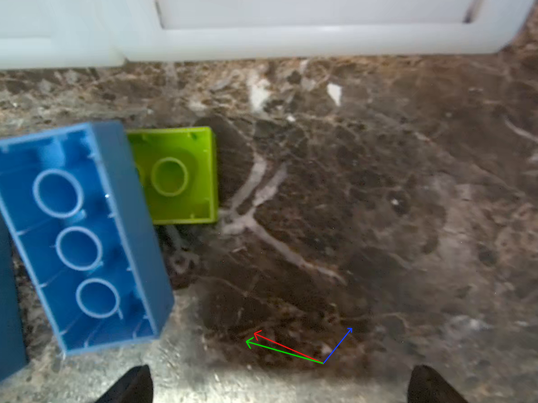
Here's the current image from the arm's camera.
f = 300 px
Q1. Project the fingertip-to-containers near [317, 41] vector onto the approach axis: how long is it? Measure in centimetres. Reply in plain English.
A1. 4.2cm forward.

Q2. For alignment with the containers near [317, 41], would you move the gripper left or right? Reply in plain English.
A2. I'd say right.

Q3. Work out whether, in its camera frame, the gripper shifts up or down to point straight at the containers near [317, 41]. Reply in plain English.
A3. In the picture, up.

